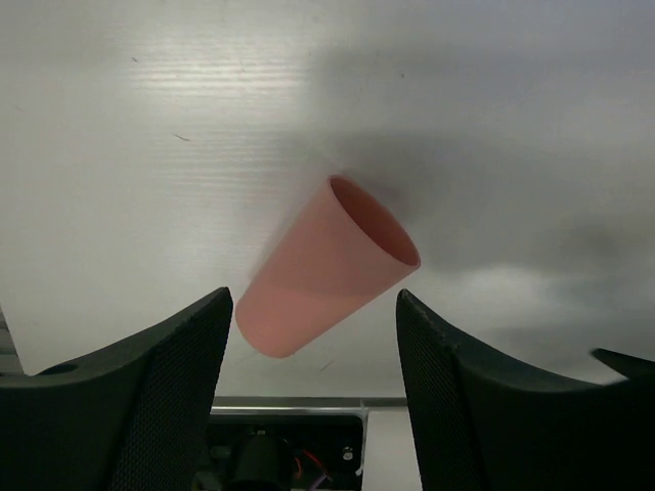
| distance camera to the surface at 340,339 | 14.2 inches |
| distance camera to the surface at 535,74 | 10.8 inches |
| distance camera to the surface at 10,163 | 11.6 inches |
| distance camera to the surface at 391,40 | 10.5 inches |
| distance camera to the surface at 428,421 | 3.9 inches |
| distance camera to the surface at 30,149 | 11.5 inches |
